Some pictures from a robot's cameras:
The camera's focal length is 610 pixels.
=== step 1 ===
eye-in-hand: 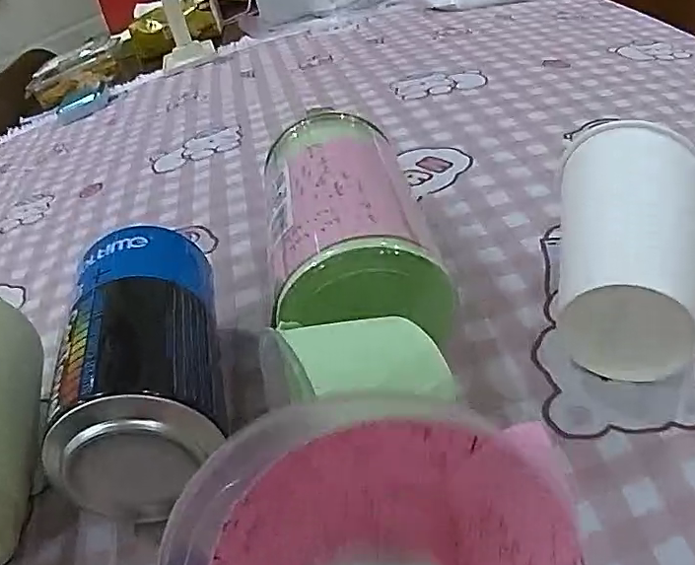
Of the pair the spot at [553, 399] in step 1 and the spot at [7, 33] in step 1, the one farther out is the spot at [7, 33] in step 1.
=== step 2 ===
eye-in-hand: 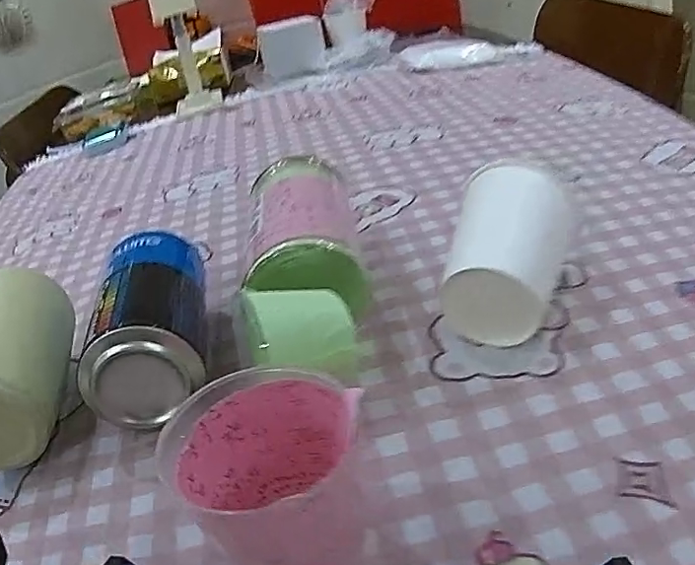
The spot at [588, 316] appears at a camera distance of 12 in.
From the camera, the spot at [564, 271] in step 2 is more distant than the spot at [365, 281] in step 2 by 2 in.
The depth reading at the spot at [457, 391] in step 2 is 11 in.
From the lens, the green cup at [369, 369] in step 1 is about 7 in away.
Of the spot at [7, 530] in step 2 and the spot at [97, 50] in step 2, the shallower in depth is the spot at [7, 530] in step 2.
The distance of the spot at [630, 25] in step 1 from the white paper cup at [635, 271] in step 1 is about 21 in.
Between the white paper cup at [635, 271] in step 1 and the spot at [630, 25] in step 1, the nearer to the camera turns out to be the white paper cup at [635, 271] in step 1.
